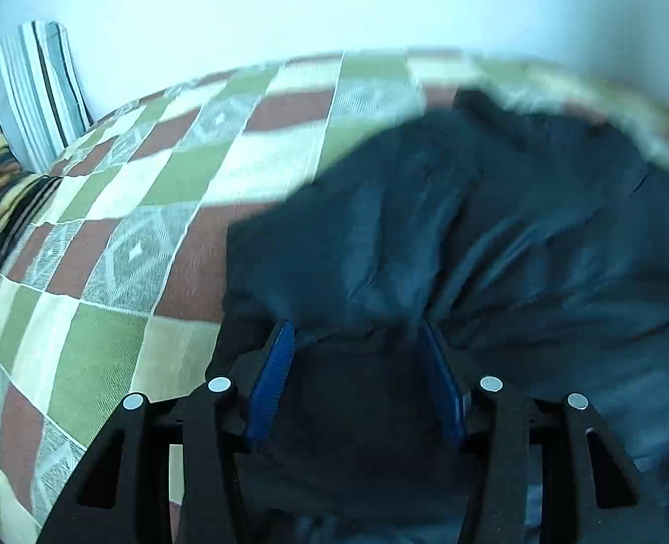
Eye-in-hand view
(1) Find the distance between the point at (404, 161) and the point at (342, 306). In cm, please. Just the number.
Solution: 10.2
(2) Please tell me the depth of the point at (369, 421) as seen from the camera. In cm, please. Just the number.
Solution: 11.7
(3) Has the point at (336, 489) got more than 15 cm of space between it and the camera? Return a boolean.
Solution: false
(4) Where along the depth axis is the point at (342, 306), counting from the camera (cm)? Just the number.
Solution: 14.2
